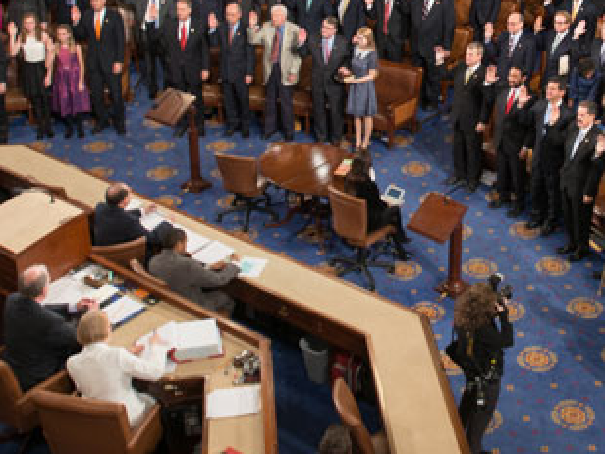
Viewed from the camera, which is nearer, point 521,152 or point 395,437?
point 395,437

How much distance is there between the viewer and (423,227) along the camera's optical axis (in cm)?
839

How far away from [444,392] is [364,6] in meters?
7.56

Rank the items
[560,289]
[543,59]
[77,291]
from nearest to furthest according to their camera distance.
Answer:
[77,291] → [560,289] → [543,59]

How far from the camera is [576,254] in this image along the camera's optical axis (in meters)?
9.28

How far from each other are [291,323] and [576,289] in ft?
10.00

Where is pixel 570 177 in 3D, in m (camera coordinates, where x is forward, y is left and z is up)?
(9.02, -2.52, 0.46)

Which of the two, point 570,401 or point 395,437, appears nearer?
point 395,437

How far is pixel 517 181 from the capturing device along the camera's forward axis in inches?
391

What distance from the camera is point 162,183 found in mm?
10980

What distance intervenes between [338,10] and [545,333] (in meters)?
6.08

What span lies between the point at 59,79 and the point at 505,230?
18.9ft

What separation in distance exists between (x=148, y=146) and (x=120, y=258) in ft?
15.3

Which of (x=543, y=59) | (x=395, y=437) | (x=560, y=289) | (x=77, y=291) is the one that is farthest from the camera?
(x=543, y=59)

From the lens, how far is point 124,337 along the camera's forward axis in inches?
261

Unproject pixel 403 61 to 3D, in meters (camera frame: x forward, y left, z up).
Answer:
(13.22, -1.39, 2.26)

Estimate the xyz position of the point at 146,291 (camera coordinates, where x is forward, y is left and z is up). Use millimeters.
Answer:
(7102, 1114, -462)

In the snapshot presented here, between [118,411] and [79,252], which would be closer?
[118,411]

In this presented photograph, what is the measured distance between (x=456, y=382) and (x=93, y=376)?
3.05 metres

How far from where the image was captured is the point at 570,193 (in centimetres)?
908

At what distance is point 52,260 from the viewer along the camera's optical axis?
282 inches

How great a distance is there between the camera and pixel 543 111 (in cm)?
945

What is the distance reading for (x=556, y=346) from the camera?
8.07 meters
